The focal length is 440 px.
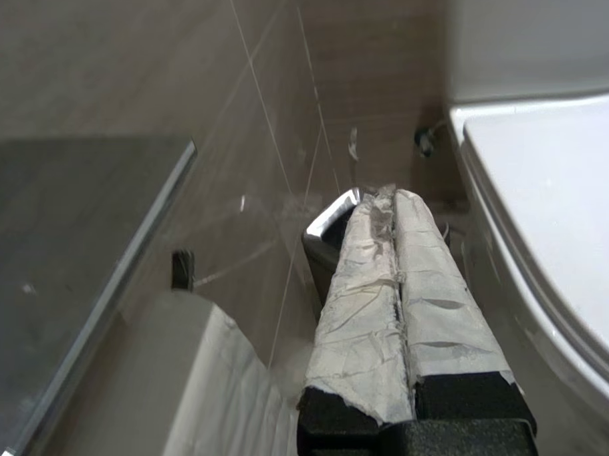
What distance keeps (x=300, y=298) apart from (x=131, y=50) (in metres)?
0.535

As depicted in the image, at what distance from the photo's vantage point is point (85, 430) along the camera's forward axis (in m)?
0.215

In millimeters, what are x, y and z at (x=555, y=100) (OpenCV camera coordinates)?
(403, -205, 653)

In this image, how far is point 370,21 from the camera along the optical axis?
2.911ft

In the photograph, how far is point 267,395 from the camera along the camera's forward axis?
0.333m

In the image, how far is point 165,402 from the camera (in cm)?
22.5

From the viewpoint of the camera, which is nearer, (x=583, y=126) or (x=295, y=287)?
(x=583, y=126)

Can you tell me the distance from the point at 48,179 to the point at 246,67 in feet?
1.393

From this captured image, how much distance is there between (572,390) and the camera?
396mm

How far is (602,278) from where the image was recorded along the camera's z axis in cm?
38.7

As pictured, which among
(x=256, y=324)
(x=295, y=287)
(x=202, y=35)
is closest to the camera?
(x=202, y=35)

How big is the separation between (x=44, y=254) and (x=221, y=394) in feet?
0.447

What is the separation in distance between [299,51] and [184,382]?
78.8cm

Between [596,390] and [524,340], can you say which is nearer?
[596,390]

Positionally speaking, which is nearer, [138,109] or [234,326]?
[234,326]

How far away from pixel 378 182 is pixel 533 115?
60.4cm

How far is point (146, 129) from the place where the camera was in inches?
14.25

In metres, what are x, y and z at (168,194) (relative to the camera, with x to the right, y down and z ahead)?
(-0.057, -0.014, 0.190)

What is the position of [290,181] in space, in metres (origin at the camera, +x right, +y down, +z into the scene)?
(-0.022, -0.083, 0.778)

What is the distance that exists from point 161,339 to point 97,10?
0.230 meters

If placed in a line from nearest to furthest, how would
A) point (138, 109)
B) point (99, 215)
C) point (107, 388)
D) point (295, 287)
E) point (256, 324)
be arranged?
point (99, 215)
point (107, 388)
point (138, 109)
point (256, 324)
point (295, 287)

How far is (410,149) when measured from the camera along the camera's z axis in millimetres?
1096

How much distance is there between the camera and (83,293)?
15.4 centimetres
